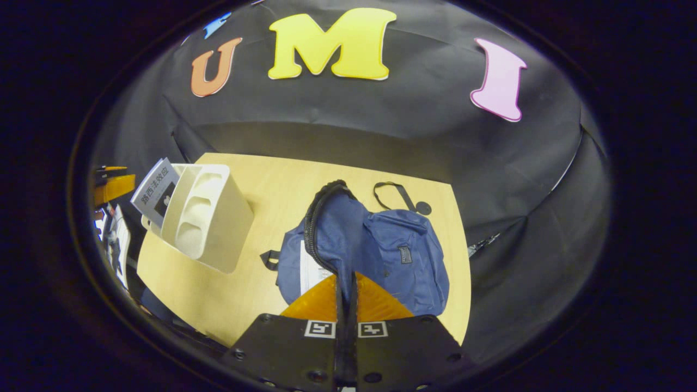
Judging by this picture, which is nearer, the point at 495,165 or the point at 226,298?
the point at 226,298

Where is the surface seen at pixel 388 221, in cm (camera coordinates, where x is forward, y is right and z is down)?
(44.5, 10.8, 2.5)

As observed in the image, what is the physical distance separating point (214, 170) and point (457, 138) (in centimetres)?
65.8

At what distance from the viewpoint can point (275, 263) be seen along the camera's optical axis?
0.398m

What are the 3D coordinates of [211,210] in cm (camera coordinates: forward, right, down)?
(27.4, -25.9, -0.6)

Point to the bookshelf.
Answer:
(204,218)

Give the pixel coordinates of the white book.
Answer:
(307, 267)

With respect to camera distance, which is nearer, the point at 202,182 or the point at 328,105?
the point at 202,182

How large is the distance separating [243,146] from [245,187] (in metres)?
0.266

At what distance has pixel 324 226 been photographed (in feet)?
0.506

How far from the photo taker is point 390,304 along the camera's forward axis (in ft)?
0.302

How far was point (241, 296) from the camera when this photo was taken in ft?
1.096

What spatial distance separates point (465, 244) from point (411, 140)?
402 mm

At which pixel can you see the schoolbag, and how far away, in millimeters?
(397, 256), 399 millimeters

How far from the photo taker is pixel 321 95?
39.8 centimetres

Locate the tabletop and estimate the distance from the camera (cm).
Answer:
(218, 294), 32.4 cm

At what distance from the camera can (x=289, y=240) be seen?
0.410 m

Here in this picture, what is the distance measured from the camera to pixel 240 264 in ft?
1.274

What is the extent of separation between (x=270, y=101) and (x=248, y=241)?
0.495 metres

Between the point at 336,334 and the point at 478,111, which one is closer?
the point at 336,334

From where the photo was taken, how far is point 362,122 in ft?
1.497
